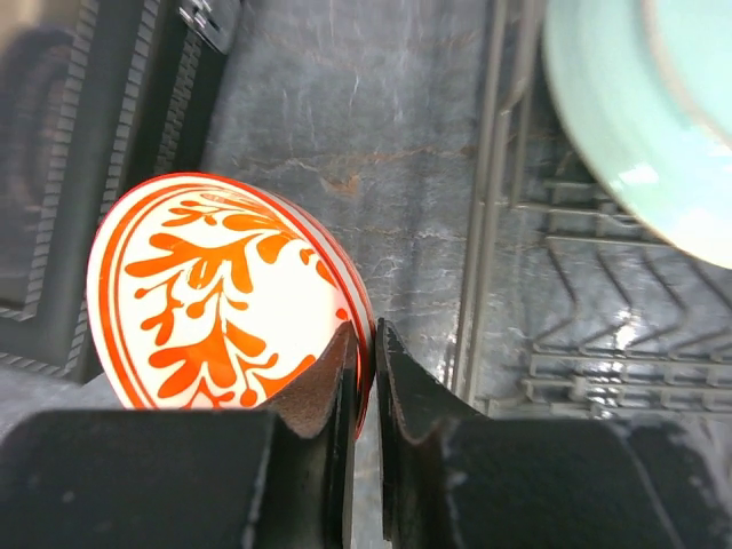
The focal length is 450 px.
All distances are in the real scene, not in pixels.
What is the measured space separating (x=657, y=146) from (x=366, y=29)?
154 mm

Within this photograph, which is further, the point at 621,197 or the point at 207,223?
the point at 621,197

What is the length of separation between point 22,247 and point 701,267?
1.147 ft

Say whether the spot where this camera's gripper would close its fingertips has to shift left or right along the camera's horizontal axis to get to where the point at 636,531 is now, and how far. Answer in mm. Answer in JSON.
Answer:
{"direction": "right", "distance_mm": 19}

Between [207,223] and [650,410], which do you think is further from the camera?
[650,410]

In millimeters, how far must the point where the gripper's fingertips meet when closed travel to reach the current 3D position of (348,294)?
23

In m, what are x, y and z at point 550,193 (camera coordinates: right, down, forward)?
(0.102, -0.047, 0.255)

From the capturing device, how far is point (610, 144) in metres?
0.183

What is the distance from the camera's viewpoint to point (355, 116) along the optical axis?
0.245m

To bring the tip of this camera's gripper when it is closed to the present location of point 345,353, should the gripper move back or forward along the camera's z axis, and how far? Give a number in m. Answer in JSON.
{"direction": "back", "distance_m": 0.035}

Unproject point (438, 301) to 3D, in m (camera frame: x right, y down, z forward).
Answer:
(0.039, 0.015, 0.263)

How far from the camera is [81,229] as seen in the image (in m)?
0.172

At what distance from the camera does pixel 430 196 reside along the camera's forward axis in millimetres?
254

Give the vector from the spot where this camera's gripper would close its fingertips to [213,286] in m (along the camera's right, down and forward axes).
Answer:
(-0.061, -0.015, 0.026)

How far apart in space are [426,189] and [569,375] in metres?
0.144

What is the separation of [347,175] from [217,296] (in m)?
0.108

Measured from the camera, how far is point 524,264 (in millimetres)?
262

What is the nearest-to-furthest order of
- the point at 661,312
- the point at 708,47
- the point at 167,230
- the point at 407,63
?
the point at 167,230 → the point at 708,47 → the point at 407,63 → the point at 661,312

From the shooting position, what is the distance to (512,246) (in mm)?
260

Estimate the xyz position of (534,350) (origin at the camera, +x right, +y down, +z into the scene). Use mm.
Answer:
(98, 45, 270)

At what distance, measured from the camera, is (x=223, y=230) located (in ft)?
0.542

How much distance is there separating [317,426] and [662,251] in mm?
270

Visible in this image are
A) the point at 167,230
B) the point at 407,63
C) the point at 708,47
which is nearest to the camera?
the point at 167,230

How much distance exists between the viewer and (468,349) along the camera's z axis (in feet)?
0.882

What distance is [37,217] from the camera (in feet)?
0.564

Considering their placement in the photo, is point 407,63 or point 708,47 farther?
point 407,63

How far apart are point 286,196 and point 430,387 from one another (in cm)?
18.3
